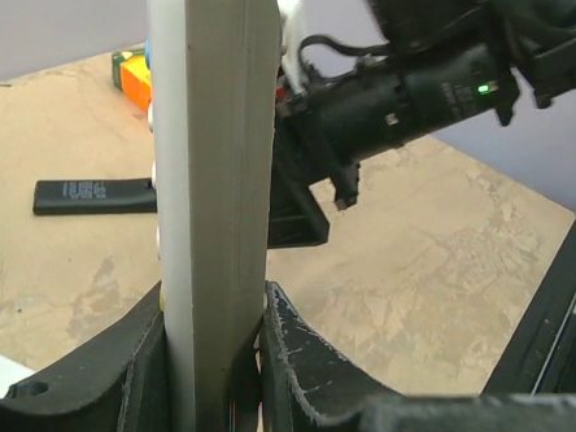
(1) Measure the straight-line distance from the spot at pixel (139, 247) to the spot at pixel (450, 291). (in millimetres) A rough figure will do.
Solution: I get 331 millimeters.
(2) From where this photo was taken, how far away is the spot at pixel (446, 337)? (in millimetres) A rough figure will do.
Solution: About 505 millimeters from the camera.
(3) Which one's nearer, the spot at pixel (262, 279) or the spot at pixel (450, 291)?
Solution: The spot at pixel (262, 279) is closer.
